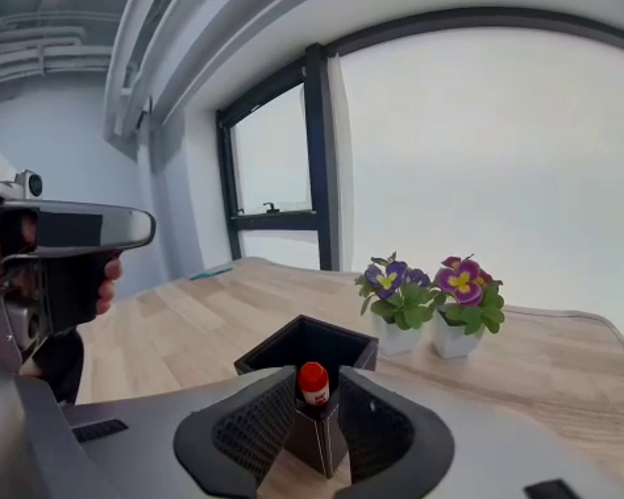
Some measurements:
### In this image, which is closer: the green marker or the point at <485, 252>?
Can't see any green marker.

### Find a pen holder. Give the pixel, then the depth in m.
<302, 341>, 0.195m

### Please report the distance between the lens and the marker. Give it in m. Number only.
0.102

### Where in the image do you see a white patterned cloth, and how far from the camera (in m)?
Not in frame.

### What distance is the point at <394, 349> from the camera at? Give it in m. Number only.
0.265

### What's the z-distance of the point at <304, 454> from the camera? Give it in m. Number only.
0.119

